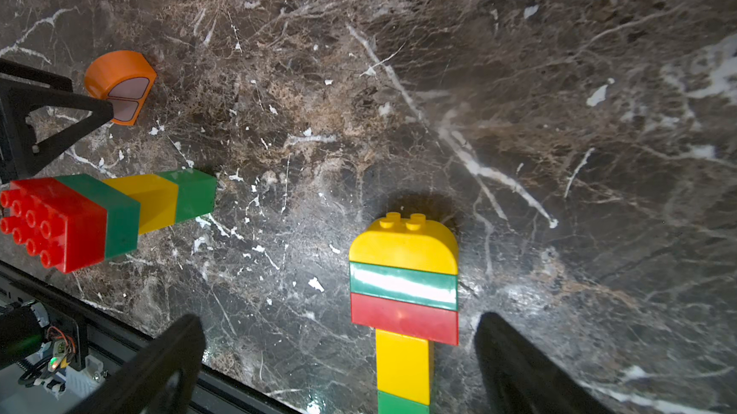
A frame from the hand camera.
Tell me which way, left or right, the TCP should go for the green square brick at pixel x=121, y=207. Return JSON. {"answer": "left"}
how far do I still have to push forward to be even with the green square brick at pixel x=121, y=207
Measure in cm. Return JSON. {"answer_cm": 8.5}
